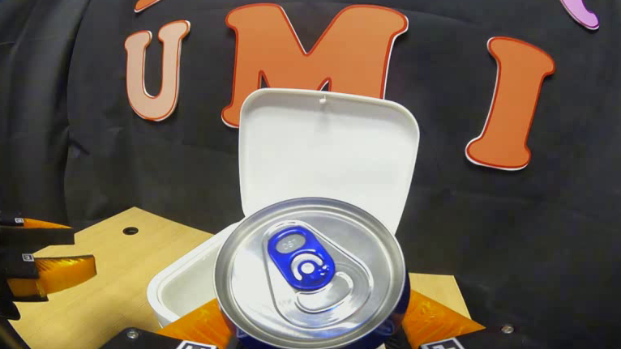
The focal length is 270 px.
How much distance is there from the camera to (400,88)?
0.41 meters

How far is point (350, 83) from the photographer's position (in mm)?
419

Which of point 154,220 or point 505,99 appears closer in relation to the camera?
point 505,99

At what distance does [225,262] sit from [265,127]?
20.5 centimetres

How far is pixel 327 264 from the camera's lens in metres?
0.09

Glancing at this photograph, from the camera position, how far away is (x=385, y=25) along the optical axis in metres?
0.36

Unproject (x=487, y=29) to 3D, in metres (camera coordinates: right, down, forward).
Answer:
(0.314, -0.293, 0.309)

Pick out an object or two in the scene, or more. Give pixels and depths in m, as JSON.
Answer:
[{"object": "open bin", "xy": [176, 290], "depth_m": 0.198}, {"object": "pop can", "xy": [310, 276], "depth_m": 0.083}]

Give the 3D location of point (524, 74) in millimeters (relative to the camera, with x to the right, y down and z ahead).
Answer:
(391, -205, 315)

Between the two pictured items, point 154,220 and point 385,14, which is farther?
point 154,220

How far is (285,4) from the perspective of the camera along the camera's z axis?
0.39 m

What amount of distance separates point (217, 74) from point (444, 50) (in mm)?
445

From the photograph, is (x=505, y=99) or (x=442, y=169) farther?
(x=442, y=169)

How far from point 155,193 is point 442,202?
2.718ft

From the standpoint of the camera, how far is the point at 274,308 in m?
0.08

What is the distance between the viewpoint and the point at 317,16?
15.09 inches

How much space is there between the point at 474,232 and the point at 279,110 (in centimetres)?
53.6

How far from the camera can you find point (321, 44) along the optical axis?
1.314ft
